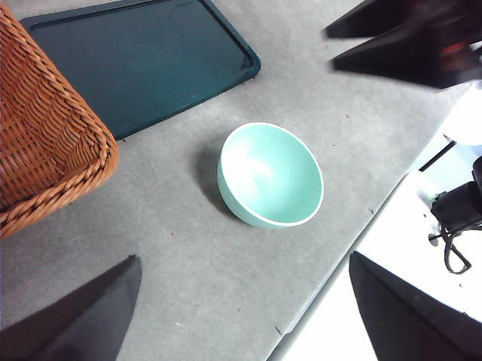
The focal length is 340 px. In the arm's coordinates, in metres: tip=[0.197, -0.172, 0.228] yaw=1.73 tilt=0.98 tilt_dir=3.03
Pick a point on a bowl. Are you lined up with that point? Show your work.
Bowl: pixel (271, 174)
Spot straight below the gripper: (154, 342)
Error right in the picture ≈ 0.115 m
Error up in the picture ≈ 0.195 m
Picture right, in the arm's axes = (cos(yaw), sin(yaw)) = (cos(1.73), sin(1.73)) = (-0.159, 0.987)
Picture up, in the arm's axes = (-sin(yaw), cos(yaw)) = (-0.987, -0.159)
Move = error right × picture right + error up × picture up = 0.115 × (-0.159, 0.987) + 0.195 × (-0.987, -0.159) = (-0.211, 0.083) m
New position = tip + move = (0.197, -0.172) + (-0.211, 0.083) = (-0.014, -0.089) m
Length of the move = √((-0.211)² + 0.083²) = 0.227 m
Lined up (within 0.02 m)? 0.227 ≥ 0.02, so no
